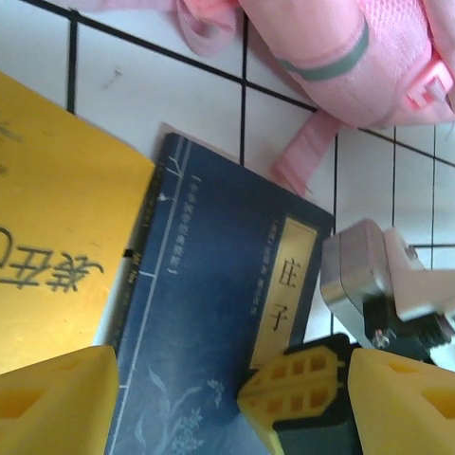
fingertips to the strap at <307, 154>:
19.8 cm
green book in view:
NO
